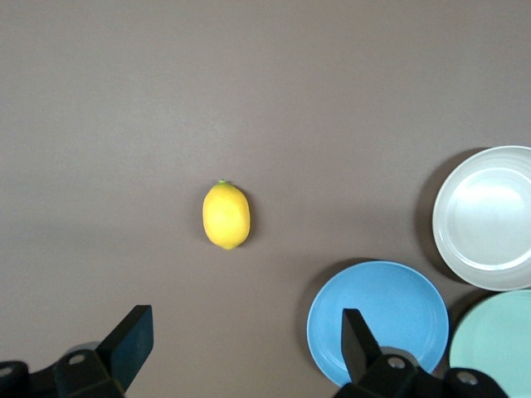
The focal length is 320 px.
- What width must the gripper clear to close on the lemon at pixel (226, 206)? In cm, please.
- Just about 6.0 cm.
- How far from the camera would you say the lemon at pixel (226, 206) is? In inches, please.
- About 15.7 in.
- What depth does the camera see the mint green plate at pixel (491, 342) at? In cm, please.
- It's about 46.1 cm away.
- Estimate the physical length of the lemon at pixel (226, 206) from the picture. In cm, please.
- Roughly 8.8 cm.
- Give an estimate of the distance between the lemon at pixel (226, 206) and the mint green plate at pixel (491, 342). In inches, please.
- Roughly 16.8 in in a straight line.
